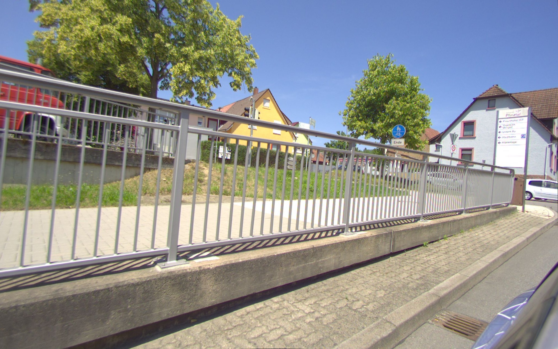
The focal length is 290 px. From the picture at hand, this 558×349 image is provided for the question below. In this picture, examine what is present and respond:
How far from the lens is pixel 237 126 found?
108 feet

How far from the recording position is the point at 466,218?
6645mm

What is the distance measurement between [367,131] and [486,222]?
13189 mm

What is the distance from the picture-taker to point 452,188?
256 inches

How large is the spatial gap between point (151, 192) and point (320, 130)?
16.4 ft

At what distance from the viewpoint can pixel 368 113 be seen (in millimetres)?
19245

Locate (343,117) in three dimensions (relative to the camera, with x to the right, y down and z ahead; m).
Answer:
(4.32, -3.29, 18.40)

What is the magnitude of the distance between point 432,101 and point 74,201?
19.1 meters

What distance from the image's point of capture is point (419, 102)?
1750 cm

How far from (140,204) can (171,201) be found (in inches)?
41.2

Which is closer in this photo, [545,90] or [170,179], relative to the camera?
[170,179]

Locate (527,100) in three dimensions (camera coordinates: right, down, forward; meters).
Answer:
(25.99, -7.02, 29.78)

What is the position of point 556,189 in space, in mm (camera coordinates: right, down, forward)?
(18312, 1136, 18782)

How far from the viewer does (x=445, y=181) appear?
6.14 meters

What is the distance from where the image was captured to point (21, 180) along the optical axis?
5.57 meters

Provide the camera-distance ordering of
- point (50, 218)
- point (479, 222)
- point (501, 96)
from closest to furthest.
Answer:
point (50, 218) < point (479, 222) < point (501, 96)

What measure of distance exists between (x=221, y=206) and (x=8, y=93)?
6.62 metres

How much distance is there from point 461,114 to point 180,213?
34396 mm

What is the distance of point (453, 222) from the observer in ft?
20.0

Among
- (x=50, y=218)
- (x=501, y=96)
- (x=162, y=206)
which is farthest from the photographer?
(x=501, y=96)

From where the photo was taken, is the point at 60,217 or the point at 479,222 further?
the point at 479,222

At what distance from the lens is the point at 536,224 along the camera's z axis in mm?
8060

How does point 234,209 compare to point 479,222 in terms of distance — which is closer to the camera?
point 234,209
